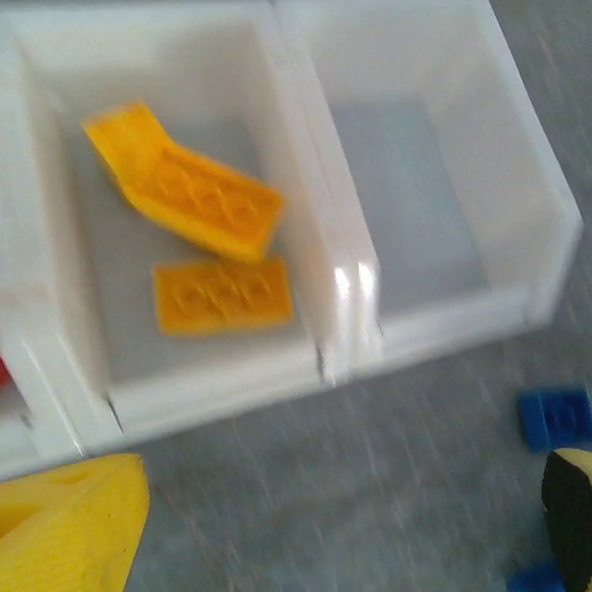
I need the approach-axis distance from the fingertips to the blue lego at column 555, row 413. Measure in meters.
0.14 m in the pointing direction.
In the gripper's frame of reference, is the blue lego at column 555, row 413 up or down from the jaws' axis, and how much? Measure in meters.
Move the gripper 0.10 m down.
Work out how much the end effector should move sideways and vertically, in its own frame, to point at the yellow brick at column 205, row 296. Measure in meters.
It's 0.07 m left and 0.03 m down.
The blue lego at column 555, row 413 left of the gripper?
no
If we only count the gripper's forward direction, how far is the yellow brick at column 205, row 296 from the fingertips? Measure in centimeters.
14 cm ahead.
